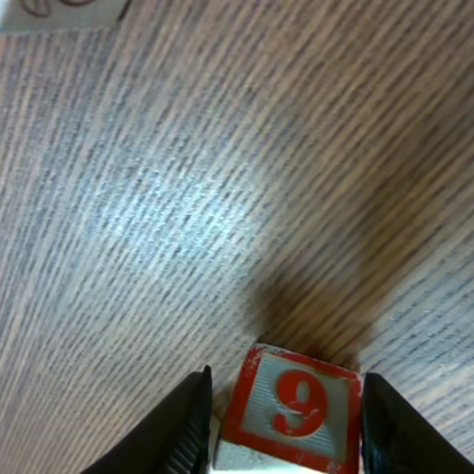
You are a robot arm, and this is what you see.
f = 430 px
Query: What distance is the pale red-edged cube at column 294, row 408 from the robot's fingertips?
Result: Around 0.2 in to the pale red-edged cube at column 294, row 408.
